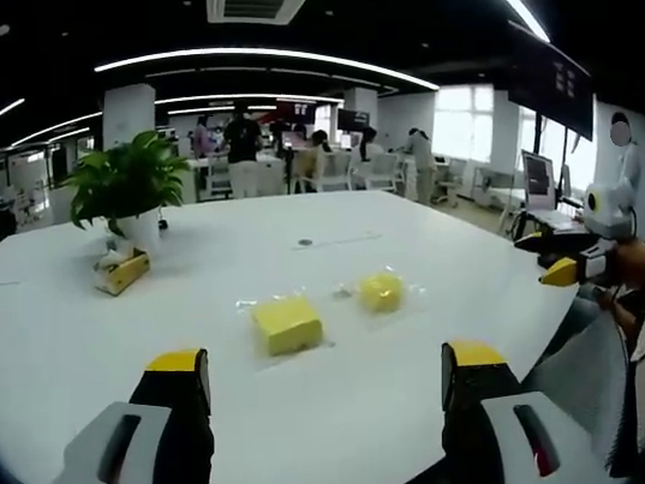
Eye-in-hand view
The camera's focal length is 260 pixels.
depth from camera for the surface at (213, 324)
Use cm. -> 38.2cm from the camera.
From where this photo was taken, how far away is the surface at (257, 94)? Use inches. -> Roughly 212.5in from the viewpoint.
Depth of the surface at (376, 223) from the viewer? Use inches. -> Somewhere near 35.0in.
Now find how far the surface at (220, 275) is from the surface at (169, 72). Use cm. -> approx 554.3cm
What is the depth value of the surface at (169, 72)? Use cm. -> The depth is 365.8cm.
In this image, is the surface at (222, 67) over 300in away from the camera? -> No.
